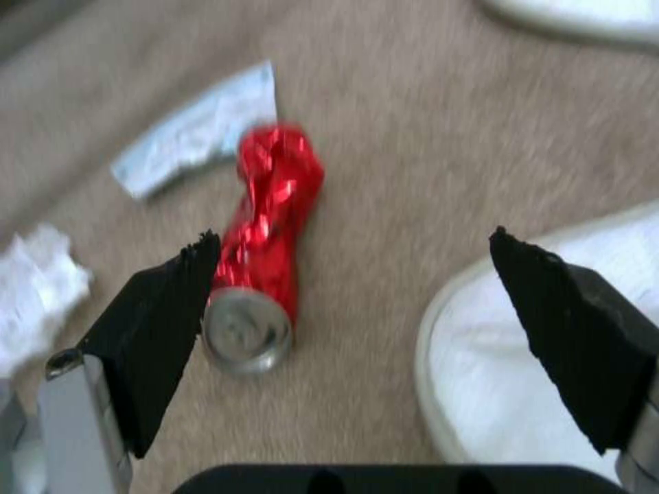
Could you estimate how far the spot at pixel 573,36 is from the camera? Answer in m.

0.265 meters

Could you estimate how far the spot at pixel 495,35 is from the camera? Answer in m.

0.292 meters

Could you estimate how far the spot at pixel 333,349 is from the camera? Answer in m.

0.207 meters

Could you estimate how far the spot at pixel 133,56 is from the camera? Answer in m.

0.419 meters

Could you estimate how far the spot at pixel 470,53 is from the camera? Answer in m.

0.290 meters

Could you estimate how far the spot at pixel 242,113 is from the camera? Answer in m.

0.303 meters

